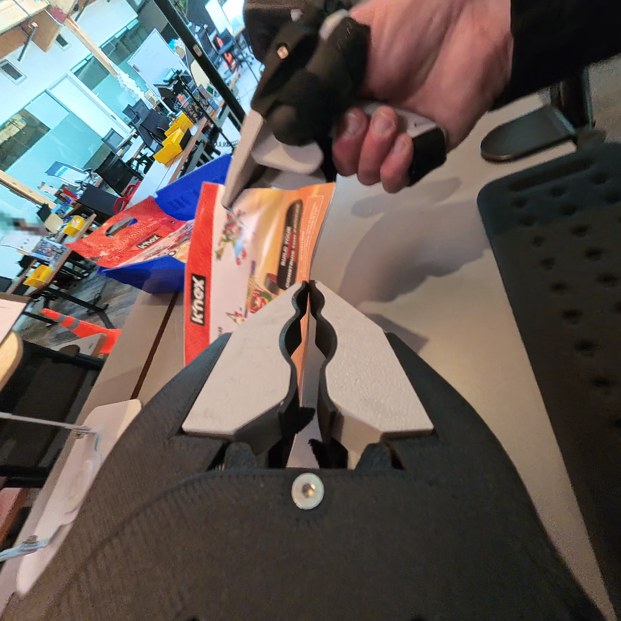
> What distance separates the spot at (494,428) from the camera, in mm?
176 mm
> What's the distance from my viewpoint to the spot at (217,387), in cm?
7.4 cm
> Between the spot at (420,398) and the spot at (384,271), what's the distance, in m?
0.227 m
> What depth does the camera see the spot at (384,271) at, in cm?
28.3 cm
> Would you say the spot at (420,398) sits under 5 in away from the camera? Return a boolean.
true
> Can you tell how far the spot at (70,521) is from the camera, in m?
0.339 m
